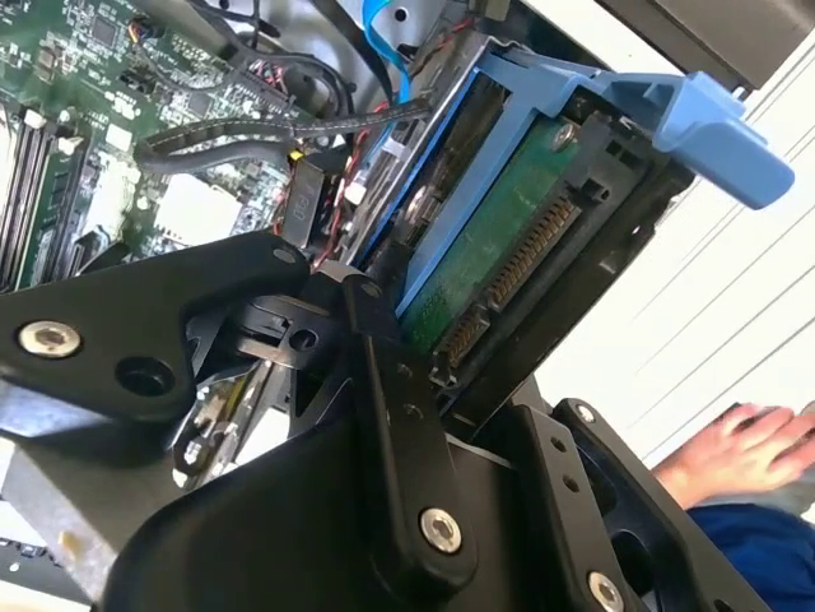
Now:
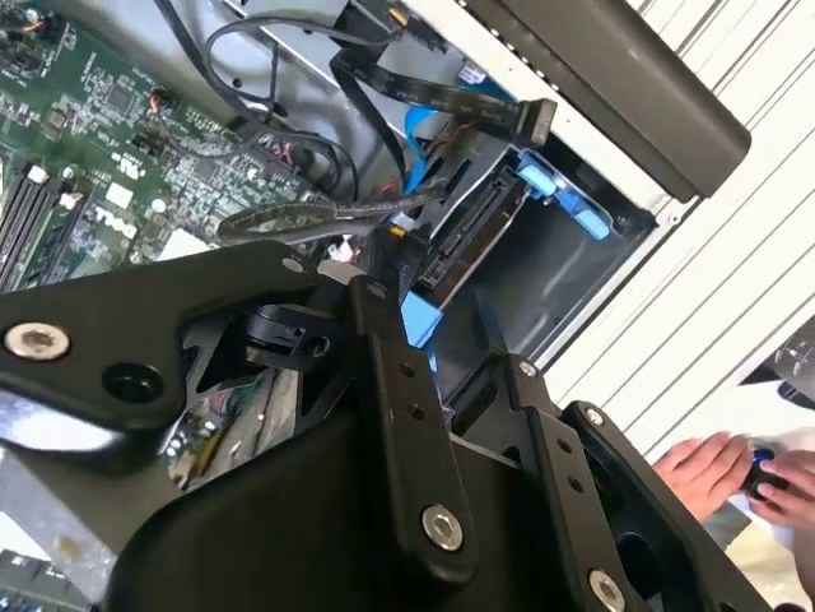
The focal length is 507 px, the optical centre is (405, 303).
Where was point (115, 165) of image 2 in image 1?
[110, 105]
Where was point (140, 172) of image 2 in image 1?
[136, 111]
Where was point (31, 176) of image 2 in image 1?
[27, 121]
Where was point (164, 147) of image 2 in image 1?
[155, 82]
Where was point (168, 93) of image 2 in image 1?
[150, 20]
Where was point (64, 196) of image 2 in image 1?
[61, 141]
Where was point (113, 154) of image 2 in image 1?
[107, 94]
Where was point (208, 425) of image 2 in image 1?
hidden
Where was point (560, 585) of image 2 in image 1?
on the gripper
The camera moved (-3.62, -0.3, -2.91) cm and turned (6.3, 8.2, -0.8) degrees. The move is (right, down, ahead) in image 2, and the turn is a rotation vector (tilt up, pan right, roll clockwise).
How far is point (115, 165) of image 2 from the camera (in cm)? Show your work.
Same point in image 1: (110, 105)
Lens distortion: small
With the camera's turn undone = (110, 105) rotated by (-6.3, -8.2, 0.8) degrees = (20, 146)
Shift in x = 20 - 115 = -95 px
Pixels from centre = 20 - 405 = -385 px
Depth = (focal length * move right - pixels from centre * move ahead) / shift = (507 * (-3.62) - (-385) * (-2.91)) / (-95) = (-1835.34 - 1120.35) / (-95) = -2955.69 / (-95) = 31.1 cm
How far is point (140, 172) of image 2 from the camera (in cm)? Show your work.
Same point in image 1: (136, 111)
Lens distortion: small
With the camera's turn undone = (136, 111) rotated by (-6.3, -8.2, 0.8) degrees = (50, 154)
Shift in x = 50 - 140 = -90 px
Pixels from centre = 50 - 405 = -355 px
Depth = (focal length * move right - pixels from centre * move ahead) / shift = (507 * (-3.62) - (-355) * (-2.91)) / (-90) = (-1835.34 - 1033.05) / (-90) = -2868.39 / (-90) = 31.9 cm
